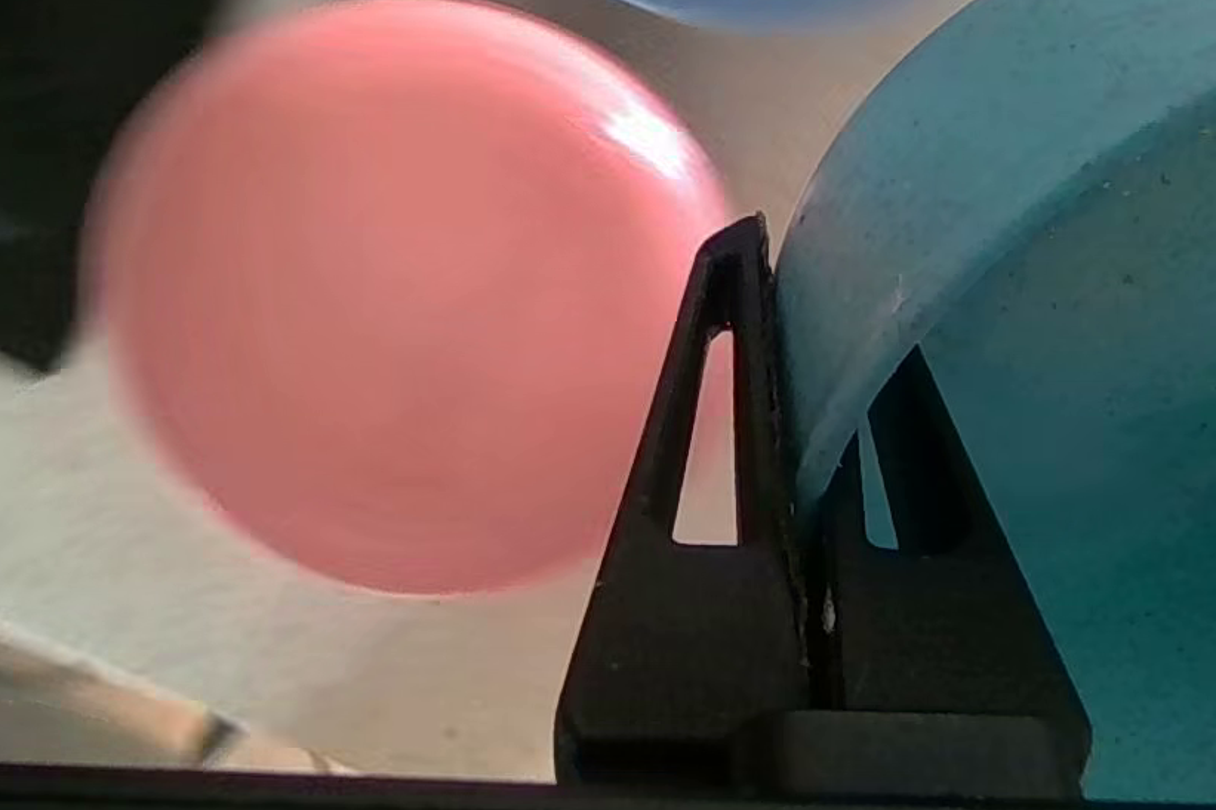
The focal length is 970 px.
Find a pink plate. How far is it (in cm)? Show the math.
Location: (411, 199)
Edge pixels: (280, 553), (487, 4)
Apparent size = sqrt((487 - 280)^2 + (553 - 4)^2) = 587 px
True size: about 19.7 cm
Depth = focal length * true size / apparent size = 970 * 19.7 / 587 = 32.6 cm
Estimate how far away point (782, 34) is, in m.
0.323
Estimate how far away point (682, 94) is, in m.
0.332
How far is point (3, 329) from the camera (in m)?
0.329
